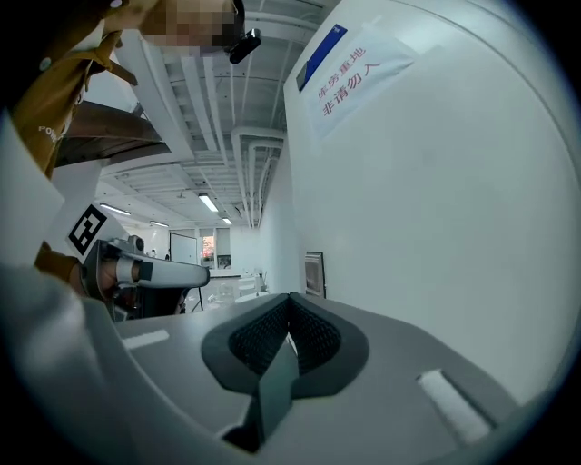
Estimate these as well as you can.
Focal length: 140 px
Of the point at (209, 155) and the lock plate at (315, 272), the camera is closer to the lock plate at (315, 272).
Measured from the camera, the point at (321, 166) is 13.2 inches away.
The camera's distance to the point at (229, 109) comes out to 40.6 inches.
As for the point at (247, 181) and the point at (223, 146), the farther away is the point at (247, 181).
